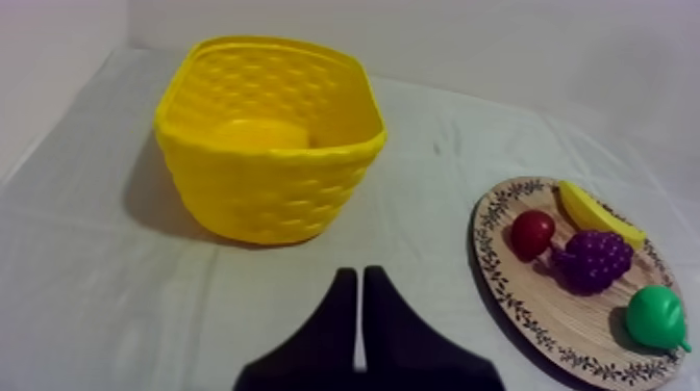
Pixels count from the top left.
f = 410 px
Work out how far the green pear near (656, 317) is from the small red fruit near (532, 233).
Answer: approx. 17 centimeters
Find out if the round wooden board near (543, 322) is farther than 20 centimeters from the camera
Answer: yes
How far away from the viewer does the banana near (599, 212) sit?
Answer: approx. 45 centimeters
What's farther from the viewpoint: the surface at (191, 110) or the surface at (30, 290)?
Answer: the surface at (191, 110)
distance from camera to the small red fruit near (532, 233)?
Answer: approx. 39 centimeters
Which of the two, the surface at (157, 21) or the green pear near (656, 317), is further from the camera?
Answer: the surface at (157, 21)
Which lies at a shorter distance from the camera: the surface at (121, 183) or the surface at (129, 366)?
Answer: the surface at (129, 366)
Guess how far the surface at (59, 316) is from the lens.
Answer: approx. 25 centimeters
